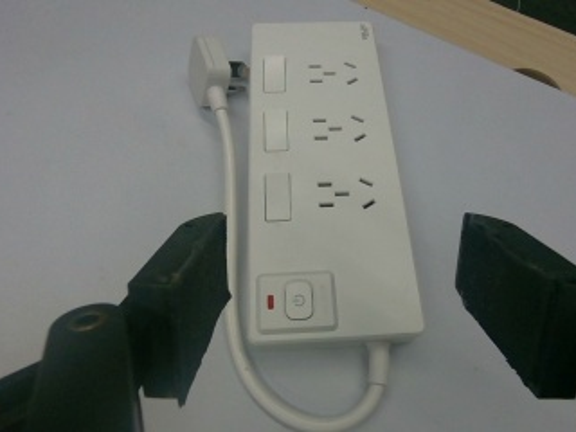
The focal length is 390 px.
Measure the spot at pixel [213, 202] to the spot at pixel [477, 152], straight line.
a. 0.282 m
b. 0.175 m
b

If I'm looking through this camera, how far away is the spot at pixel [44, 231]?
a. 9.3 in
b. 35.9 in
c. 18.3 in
a

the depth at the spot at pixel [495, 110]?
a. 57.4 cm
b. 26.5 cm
b

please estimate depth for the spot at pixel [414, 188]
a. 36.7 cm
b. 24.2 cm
b

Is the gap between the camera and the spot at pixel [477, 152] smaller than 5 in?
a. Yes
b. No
b

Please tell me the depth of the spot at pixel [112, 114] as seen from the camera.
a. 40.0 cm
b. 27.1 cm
b

